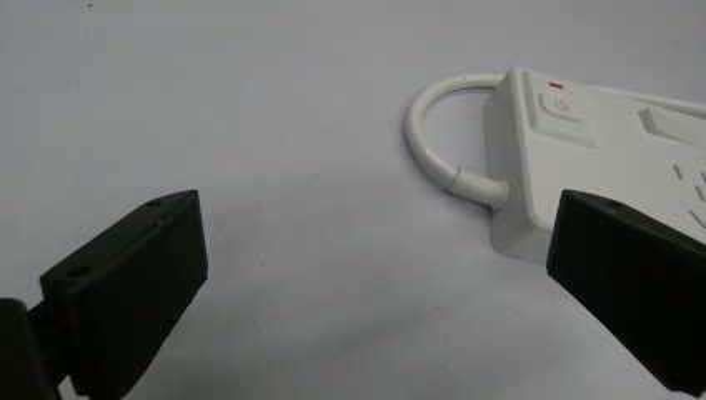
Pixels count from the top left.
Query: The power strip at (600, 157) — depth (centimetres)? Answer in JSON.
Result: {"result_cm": 14.5}
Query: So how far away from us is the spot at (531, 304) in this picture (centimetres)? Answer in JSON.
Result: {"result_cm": 13.2}
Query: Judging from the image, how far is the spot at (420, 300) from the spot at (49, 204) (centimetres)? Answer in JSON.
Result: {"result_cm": 12.6}
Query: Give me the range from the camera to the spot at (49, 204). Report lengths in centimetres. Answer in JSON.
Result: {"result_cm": 11.6}
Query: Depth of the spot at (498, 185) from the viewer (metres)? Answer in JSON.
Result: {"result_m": 0.141}
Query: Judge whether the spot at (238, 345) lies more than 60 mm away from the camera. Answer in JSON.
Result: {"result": true}
